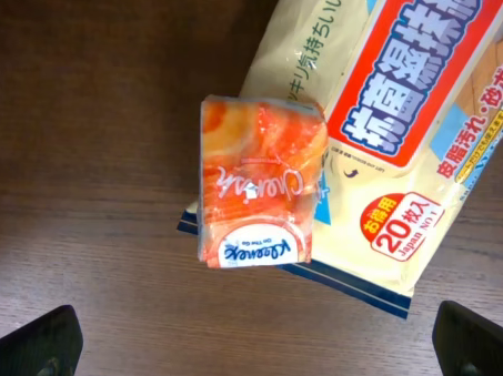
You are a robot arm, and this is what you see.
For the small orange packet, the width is 5.2 cm.
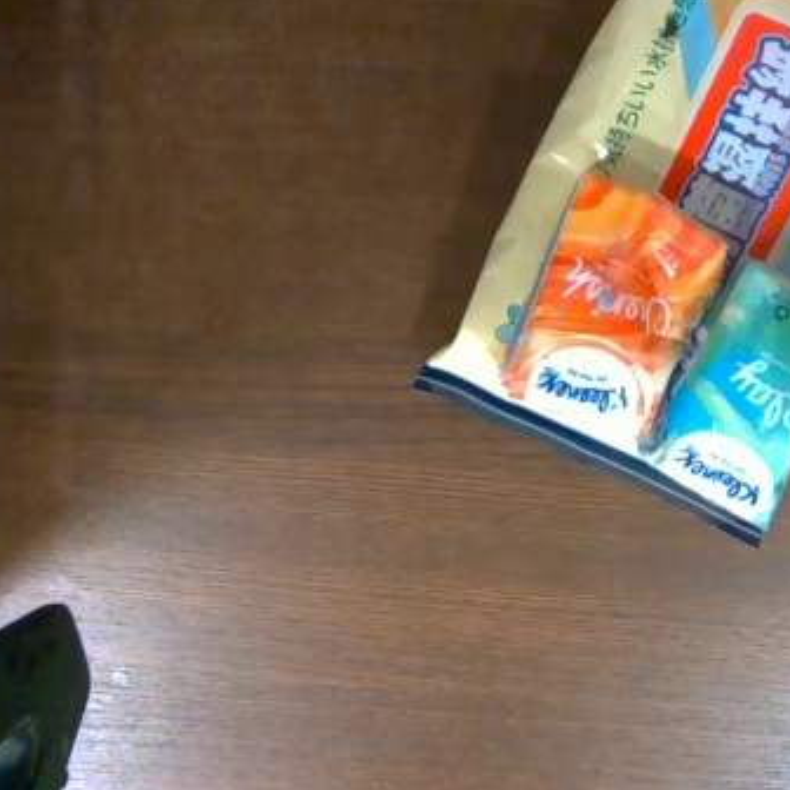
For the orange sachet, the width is 5.1 cm.
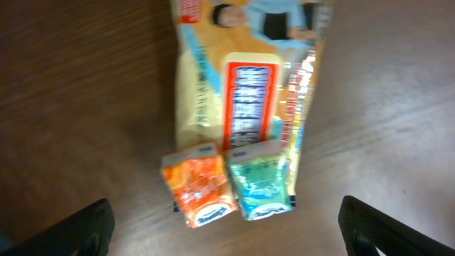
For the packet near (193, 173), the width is 5.0 cm.
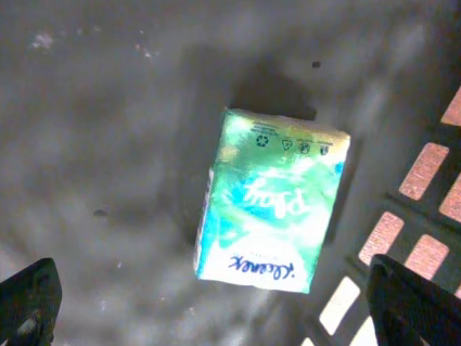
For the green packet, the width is 5.2 cm.
